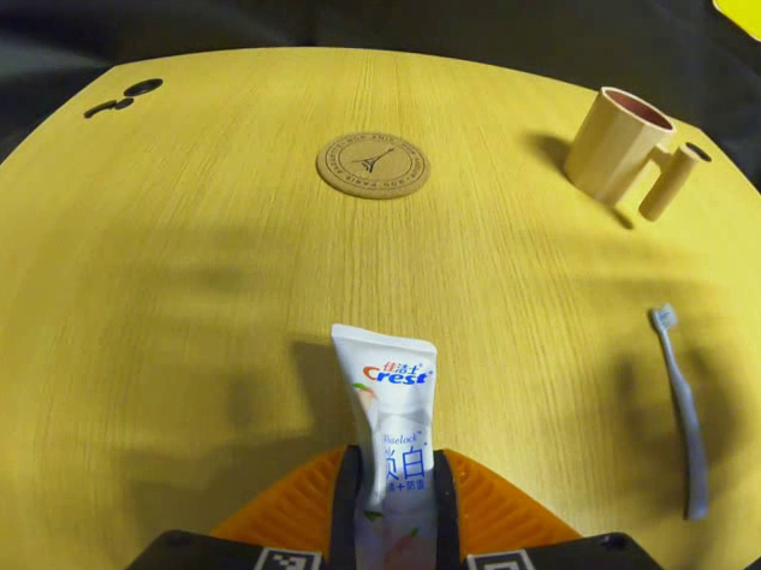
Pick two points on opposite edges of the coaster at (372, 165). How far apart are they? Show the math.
True size ≈ 8.9 cm
Edges: (316, 161), (428, 170)
Size in pixels = √((428 - 316)² + (170 - 161)²) = 112 px
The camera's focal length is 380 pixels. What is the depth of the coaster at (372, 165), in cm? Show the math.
Depth = focal length × true size / size in pixels = 380 × 8.9 / 112 = 30.2 cm
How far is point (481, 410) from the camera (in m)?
0.188
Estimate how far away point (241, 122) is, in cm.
31.0
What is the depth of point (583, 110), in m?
0.442
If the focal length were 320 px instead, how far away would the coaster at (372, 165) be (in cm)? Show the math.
Depth = focal length × true size / size in pixels = 320 × 8.9 / 112 = 25.4 cm
